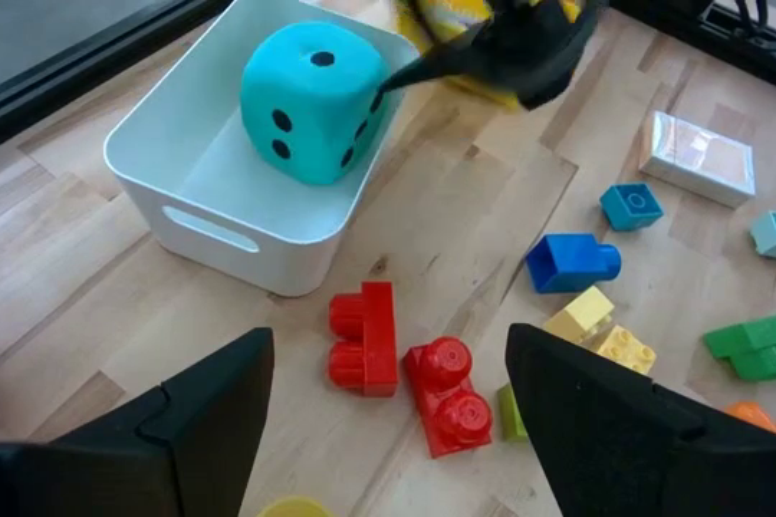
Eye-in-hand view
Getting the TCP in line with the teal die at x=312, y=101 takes 3.3 centimeters left and 5.2 centimeters up.
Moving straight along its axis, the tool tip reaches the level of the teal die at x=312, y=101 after 20.8 centimeters.
